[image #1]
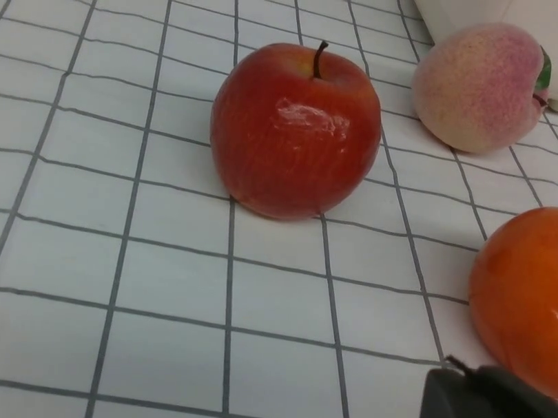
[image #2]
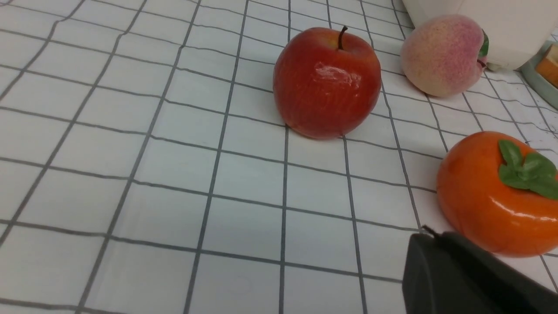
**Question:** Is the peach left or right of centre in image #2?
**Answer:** right

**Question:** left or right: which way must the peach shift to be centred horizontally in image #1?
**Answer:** left

